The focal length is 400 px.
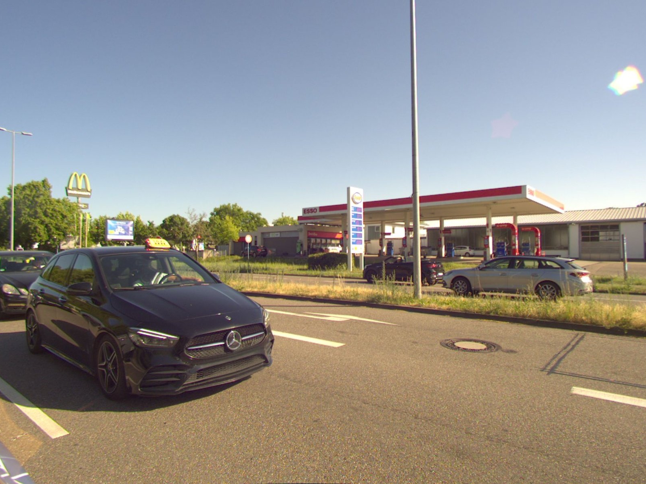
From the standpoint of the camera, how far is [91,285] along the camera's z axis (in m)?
5.11

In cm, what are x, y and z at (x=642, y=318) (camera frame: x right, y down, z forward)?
(531, 124, 695)

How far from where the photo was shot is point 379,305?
9764mm

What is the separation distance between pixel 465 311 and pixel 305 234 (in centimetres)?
4633

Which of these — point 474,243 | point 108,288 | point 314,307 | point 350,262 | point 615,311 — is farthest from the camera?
point 474,243

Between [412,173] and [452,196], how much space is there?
26.7 meters

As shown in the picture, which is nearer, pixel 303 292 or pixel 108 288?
pixel 108 288

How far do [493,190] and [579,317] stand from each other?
27501 mm

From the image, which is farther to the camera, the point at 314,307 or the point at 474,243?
the point at 474,243

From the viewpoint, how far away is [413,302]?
964 cm

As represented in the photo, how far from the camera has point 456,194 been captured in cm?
3476

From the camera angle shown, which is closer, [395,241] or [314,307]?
[314,307]

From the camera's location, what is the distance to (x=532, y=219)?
5507 cm

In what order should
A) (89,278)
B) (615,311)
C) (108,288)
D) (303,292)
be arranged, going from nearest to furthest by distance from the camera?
(108,288) → (89,278) → (615,311) → (303,292)

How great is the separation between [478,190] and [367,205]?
10.8m

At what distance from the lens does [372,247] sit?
67275 mm

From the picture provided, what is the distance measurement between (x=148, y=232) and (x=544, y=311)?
68.3m

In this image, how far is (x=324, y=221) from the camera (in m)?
52.3

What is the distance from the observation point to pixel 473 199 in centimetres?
3390

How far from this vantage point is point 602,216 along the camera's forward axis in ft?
166

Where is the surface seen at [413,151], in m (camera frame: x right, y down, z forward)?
(2.22, -2.17, 9.97)

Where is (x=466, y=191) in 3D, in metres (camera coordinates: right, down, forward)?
(12.01, -4.12, 34.20)

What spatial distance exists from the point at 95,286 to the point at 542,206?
41472mm
